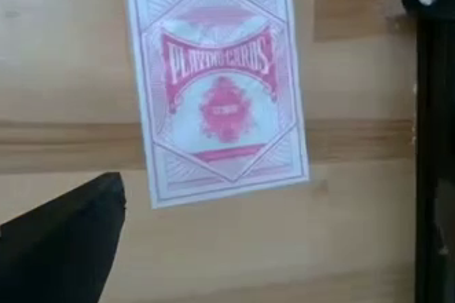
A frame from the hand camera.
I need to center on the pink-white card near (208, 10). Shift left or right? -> Left
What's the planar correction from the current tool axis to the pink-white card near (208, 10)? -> Left 0.024 m and up 0.032 m
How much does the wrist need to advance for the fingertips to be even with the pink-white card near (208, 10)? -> 0.093 m
